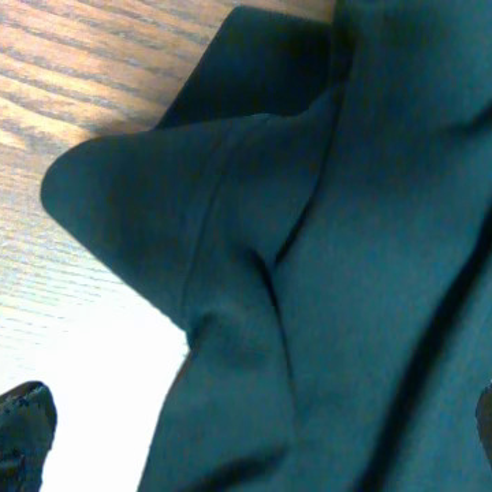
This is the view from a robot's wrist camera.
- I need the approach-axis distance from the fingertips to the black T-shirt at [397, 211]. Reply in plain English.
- The black T-shirt at [397, 211] lies ahead of the gripper tips, along the gripper axis, by 12.9 centimeters.
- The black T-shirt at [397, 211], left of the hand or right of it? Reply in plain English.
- In this image, the black T-shirt at [397, 211] sits on the gripper's right.
